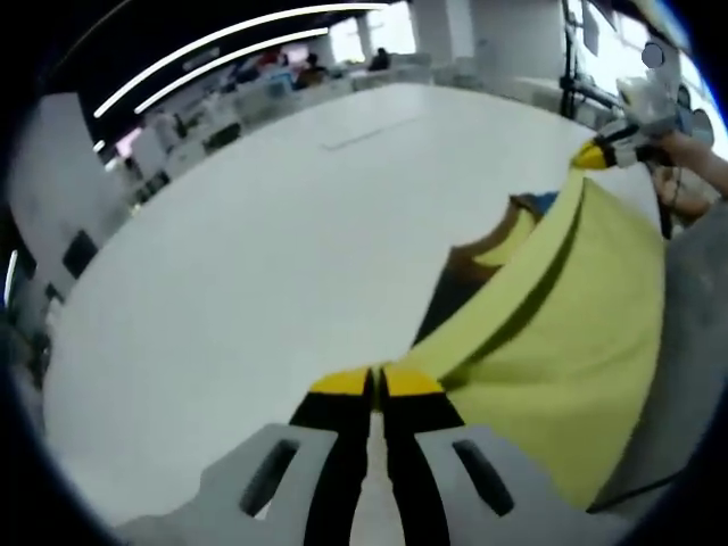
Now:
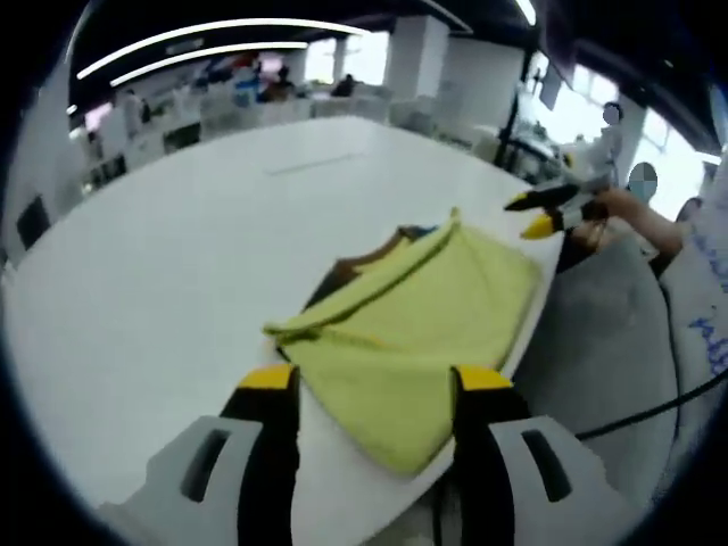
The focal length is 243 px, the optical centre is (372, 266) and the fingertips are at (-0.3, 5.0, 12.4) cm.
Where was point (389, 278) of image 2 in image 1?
[540, 269]
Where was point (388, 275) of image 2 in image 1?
[538, 266]
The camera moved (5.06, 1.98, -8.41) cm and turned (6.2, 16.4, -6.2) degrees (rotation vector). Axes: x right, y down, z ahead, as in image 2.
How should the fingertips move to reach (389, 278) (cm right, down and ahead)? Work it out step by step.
Match in image 1: (540, 269)
Lens distortion: too large to triangulate
Estimated depth ≈ 28.4 cm
Right of the camera = (x - centre x) * depth / focal length = (389 - 372) * 28.4 / 243 = 2.0 cm
Down from the camera = (y - centre y) * depth / focal length = (278 - 266) * 28.4 / 243 = 1.4 cm
Offset = (right, down, depth) - fingertips = (2.0, 1.4, 28.4) - (-0.3, 5.0, 12.4) = (2.3, -3.6, 16.0) cm
Would the fingertips close on that exact spot? no
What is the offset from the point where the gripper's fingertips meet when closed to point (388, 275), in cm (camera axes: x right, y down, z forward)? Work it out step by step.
Match in image 1: (538, 266)
Lens distortion: too large to triangulate
Estimated depth ≈ 28.8 cm
Right of the camera = (x - centre x) * depth / focal length = (388 - 372) * 28.8 / 243 = 1.9 cm
Down from the camera = (y - centre y) * depth / focal length = (275 - 266) * 28.8 / 243 = 1.1 cm
Offset = (right, down, depth) - fingertips = (1.9, 1.1, 28.8) - (-0.3, 5.0, 12.4) = (2.2, -3.9, 16.4) cm
Would the fingertips close on that exact spot? no
